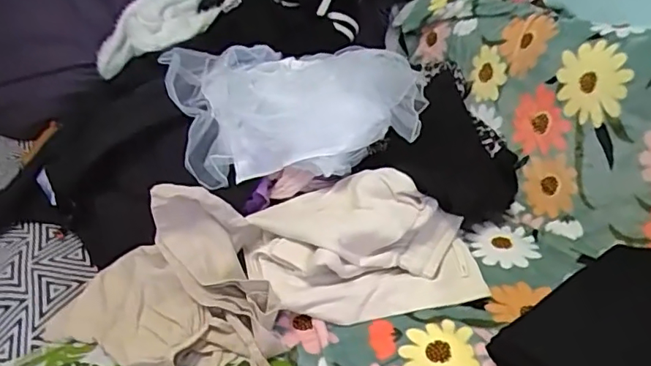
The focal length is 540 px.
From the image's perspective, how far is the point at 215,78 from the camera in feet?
2.859

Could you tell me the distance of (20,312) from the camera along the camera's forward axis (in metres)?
0.816

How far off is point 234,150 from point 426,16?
1.743 feet

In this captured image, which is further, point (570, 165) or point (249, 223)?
point (570, 165)

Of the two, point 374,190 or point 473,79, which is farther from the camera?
point 473,79

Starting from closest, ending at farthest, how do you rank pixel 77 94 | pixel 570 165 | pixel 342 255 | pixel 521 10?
pixel 342 255 → pixel 570 165 → pixel 521 10 → pixel 77 94

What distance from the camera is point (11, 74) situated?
1.328 metres

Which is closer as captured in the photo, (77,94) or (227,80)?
(227,80)

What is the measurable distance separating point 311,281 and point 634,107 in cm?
53.1

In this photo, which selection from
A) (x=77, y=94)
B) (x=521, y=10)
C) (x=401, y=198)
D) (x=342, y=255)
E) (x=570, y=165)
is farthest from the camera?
(x=77, y=94)

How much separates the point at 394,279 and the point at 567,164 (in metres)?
0.373

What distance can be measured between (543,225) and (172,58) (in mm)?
689

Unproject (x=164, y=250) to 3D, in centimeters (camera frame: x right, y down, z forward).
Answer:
(-22.9, 9.6, 77.2)

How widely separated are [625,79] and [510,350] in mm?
457

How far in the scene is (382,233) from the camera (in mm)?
746

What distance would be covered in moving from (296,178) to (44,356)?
0.429m

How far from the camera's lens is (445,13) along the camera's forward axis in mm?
1094

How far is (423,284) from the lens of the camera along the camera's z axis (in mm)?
751

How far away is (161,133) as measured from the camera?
0.906m

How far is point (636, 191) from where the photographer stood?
2.617 ft

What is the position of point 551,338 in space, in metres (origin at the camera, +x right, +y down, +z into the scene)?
(0.248, 0.170, 0.594)

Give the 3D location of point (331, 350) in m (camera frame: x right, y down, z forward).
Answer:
(0.008, 0.211, 0.684)

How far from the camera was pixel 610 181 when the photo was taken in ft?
2.732
